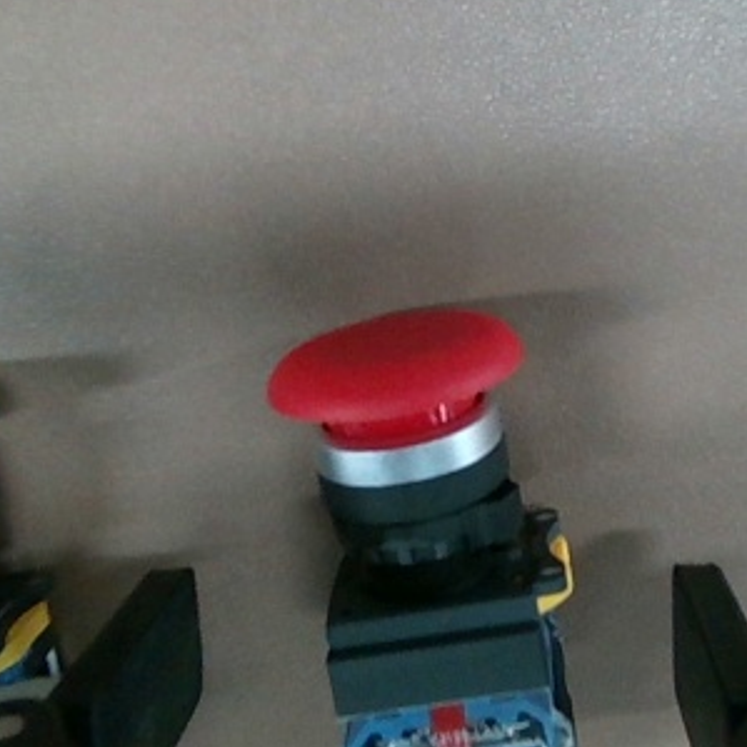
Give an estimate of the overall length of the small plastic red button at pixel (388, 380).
3.7 cm
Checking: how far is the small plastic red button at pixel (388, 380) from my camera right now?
14.1 cm
